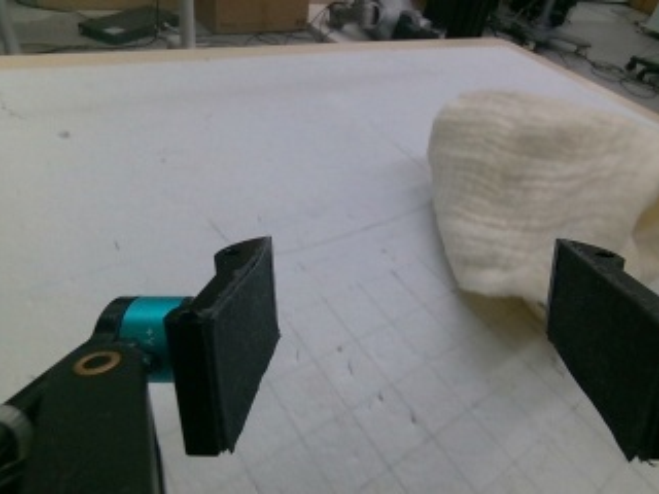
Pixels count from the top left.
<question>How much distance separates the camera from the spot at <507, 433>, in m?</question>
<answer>0.161</answer>
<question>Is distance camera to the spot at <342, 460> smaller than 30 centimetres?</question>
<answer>Yes</answer>
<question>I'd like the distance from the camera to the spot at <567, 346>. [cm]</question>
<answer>8.8</answer>
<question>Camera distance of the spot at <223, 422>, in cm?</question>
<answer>7.1</answer>
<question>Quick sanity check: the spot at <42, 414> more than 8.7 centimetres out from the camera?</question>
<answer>No</answer>
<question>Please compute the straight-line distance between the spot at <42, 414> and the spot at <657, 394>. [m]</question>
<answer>0.084</answer>
